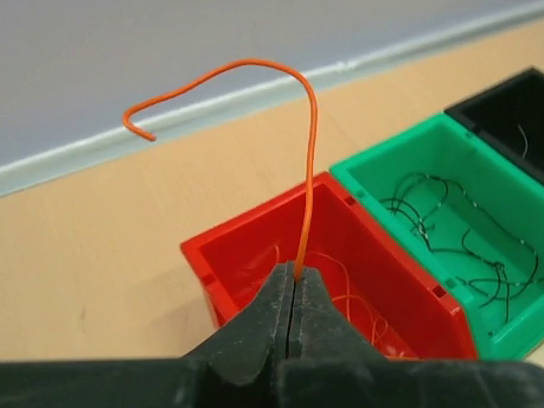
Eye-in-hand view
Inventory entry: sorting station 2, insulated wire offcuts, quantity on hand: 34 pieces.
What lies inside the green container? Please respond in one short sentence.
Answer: Several dark wires lie inside the green container.
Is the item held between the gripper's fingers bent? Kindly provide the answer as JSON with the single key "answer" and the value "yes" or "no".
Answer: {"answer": "yes"}
what depth is the green bin at x=528, y=312 at
Answer: 30.0 centimetres
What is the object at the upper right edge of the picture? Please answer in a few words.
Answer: A black bin
depth from camera for the black bin at x=503, y=104
Answer: 41.1 centimetres
Find the depth of the red bin at x=230, y=253.
Answer: 32.7 centimetres
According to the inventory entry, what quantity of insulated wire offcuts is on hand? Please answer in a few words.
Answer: 34 pieces
